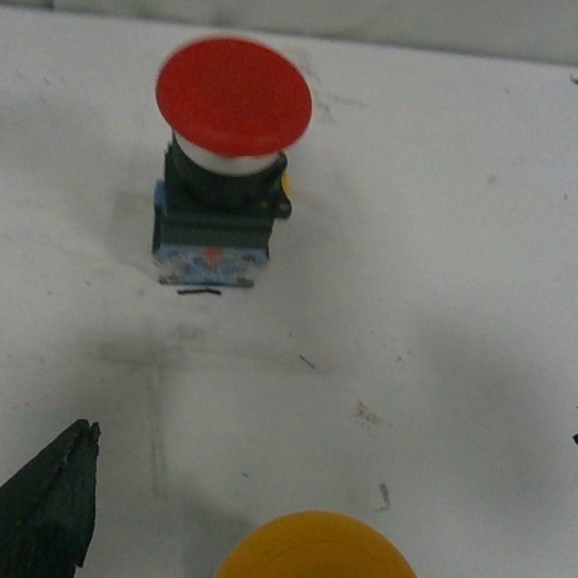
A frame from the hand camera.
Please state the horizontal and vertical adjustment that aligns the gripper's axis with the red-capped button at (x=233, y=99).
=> Left by 0.6 in, then up by 1.4 in.
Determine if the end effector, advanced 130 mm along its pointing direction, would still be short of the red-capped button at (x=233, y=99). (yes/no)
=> No.
